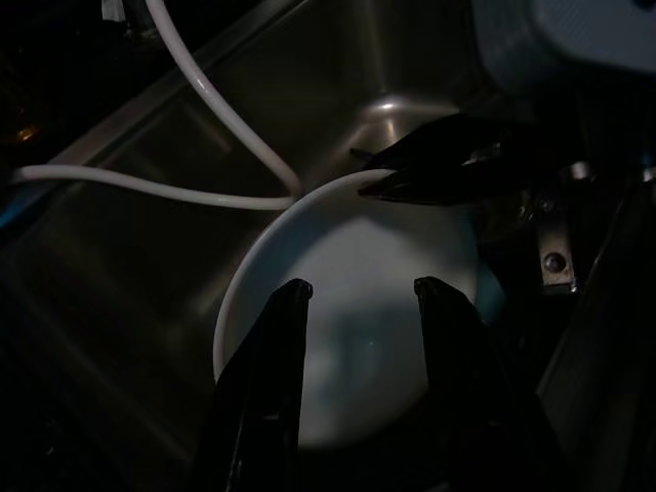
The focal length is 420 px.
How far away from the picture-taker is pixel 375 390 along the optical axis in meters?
0.200

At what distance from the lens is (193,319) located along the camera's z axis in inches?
17.61

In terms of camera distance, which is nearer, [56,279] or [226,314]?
[226,314]

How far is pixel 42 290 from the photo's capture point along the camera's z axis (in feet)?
0.984

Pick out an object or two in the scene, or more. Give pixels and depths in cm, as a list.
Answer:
- plate (349, 256): 19.5 cm

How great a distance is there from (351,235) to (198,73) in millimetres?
163

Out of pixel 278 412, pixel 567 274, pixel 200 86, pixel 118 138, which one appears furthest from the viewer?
pixel 118 138

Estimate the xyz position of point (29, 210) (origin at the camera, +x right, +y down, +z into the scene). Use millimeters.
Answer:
(-238, -26, 330)

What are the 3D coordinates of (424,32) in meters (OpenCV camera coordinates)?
(0.113, -0.251, 0.495)

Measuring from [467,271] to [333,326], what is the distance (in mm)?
68

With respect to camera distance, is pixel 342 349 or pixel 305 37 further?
pixel 305 37

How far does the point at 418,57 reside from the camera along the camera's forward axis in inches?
20.45

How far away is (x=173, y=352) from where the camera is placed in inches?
16.35

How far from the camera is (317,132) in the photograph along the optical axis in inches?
22.05

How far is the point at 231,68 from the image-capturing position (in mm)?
451

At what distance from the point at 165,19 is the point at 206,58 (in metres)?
0.172

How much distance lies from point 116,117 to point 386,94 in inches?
13.37

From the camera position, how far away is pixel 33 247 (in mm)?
321
